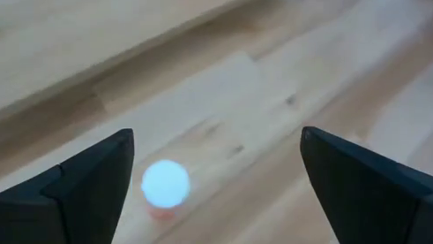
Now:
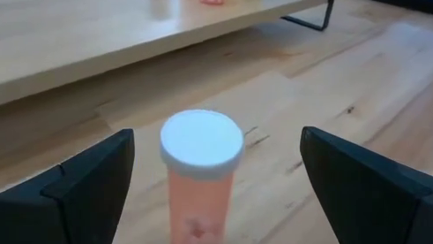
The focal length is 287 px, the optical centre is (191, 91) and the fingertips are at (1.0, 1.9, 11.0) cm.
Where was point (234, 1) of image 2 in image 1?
out of view
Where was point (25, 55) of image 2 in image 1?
[34, 60]
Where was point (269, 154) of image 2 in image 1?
[221, 138]
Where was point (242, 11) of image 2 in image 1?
out of view
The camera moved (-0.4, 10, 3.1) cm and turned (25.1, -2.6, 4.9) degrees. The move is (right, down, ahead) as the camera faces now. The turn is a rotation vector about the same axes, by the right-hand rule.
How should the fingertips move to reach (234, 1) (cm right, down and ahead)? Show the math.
Match in image 1: out of view, so can't triangulate
Depth: about 27.3 cm
Right of the camera = (x - centre x) * depth / focal length = (234 - 191) * 27.3 / 287 = 4.1 cm
Down from the camera = (y - centre y) * depth / focal length = (1 - 91) * 27.3 / 287 = -8.6 cm
From the fingertips = (right, down, depth) - fingertips = (4.1, -8.6, 27.3) - (1.0, 1.9, 11.0) = (3.1, -10.5, 16.3) cm
Is that point where the fingertips would close? no
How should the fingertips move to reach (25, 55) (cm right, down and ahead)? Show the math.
Match in image 1: (34, 60)
Lens distortion: small
Corrected for the turn = (34, 60) rotated by (-25.1, 2.6, -4.9) degrees = (45, 203)
Shift in y = 203 - 55 = 148 px
Pixels from centre = 203 - 91 = 112 px
Depth = (focal length * move down - pixels from centre * move ahead) / shift = (287 * 10 - 112 * 3.1) / 148 = (2870 - 347.2) / 148 = 2522.8 / 148 = 17.0 cm
Right of the camera: about -10.0 cm
Down from the camera: about -2.2 cm
From the fingertips = (right, down, depth) - fingertips = (-10.0, -2.2, 17.0) - (1.0, 1.9, 11.0) = (-11.0, -4.1, 6.0) cm
Is that point where the fingertips would close? no
